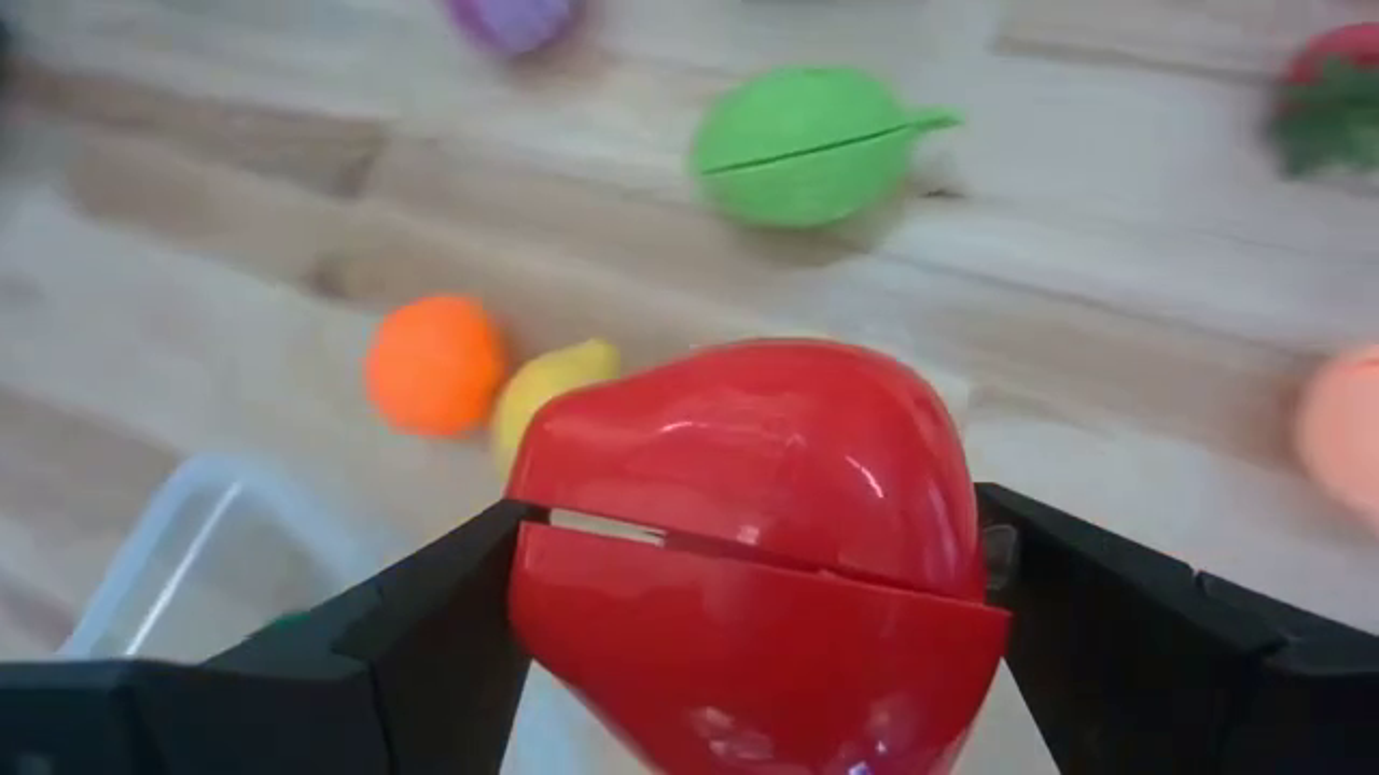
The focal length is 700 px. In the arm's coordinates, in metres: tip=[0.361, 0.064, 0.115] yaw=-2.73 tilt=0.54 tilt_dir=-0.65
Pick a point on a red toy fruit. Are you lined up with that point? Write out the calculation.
Red toy fruit: pixel (750, 547)
Going straight down, the gripper lands at: (759, 511)
Error right in the picture ≈ 0.005 m
Error up in the picture ≈ -0.002 m
Picture right, in the arm's axes = (cos(yaw), sin(yaw)) = (cos(-2.73), sin(-2.73)) = (-0.916, -0.400)
Picture up, in the arm's axes = (-sin(yaw), cos(yaw)) = (0.400, -0.916)
Move = error right × picture right + error up × picture up = 0.005 × (-0.916, -0.400) + (-0.002) × (0.400, -0.916) = (-0.005, 0.000) m
New position = tip + move = (0.361, 0.064) + (-0.005, 0.000) = (0.356, 0.064) m
Distance to move = √((-0.005)² + 0.000²) = 0.005 m
Lined up (within 0.02 m)? 0.005 < 0.02, so yes
